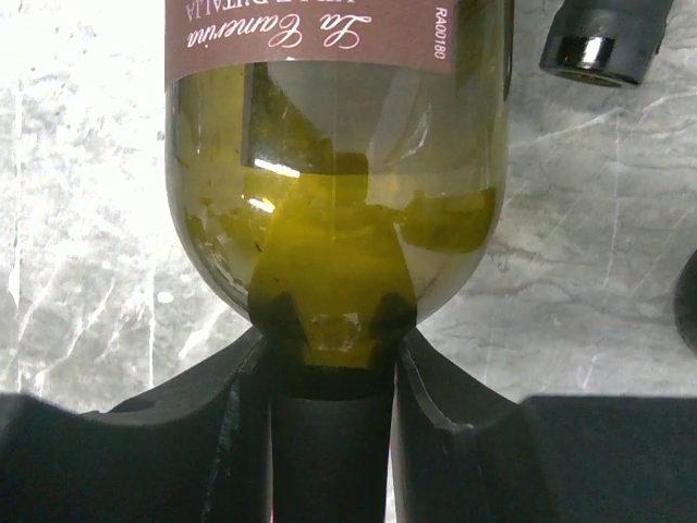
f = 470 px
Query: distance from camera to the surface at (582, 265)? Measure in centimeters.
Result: 19.1 cm.
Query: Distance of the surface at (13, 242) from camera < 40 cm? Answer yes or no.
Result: Yes.
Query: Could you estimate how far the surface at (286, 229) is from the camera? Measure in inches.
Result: 3.5 in.
